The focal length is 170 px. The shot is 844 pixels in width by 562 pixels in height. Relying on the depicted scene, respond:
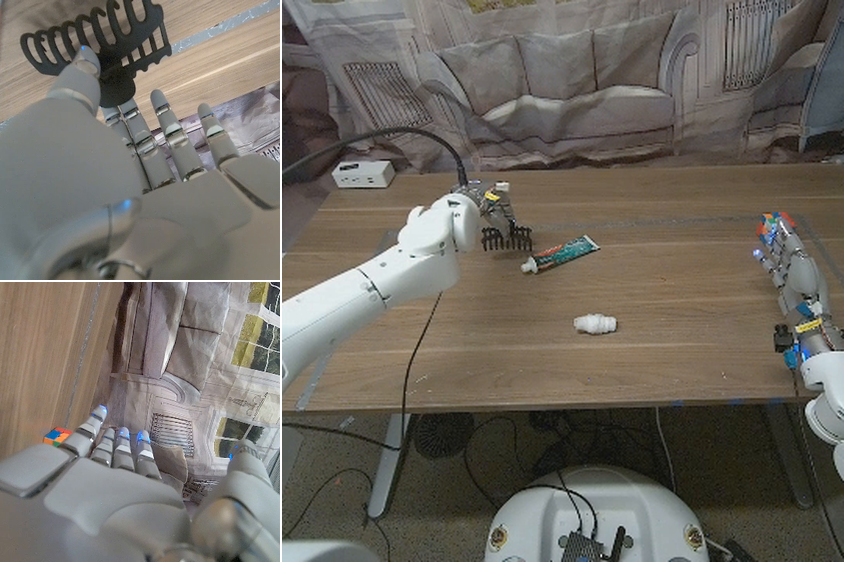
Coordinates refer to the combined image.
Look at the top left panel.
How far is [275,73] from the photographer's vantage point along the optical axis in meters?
0.387

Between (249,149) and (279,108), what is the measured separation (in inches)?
4.52

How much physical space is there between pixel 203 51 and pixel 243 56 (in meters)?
0.097

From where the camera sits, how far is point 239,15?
0.698ft

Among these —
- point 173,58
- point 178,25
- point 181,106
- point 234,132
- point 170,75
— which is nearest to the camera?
point 178,25

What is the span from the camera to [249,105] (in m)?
0.460

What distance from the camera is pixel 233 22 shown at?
8.66 inches

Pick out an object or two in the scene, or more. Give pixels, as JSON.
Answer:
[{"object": "hair clip", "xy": [106, 42]}]

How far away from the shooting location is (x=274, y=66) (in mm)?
354

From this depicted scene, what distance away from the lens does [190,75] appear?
305 millimetres

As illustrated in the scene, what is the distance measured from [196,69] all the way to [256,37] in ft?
0.323

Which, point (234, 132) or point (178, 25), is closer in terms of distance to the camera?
point (178, 25)

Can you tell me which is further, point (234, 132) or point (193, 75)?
point (234, 132)

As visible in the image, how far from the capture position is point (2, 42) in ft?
0.590

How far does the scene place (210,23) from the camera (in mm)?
214

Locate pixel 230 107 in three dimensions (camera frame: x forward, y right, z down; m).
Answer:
(0.483, 0.264, -0.086)

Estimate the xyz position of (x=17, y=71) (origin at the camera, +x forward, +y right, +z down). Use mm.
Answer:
(212, -135, -70)

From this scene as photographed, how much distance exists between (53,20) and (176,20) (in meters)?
0.127
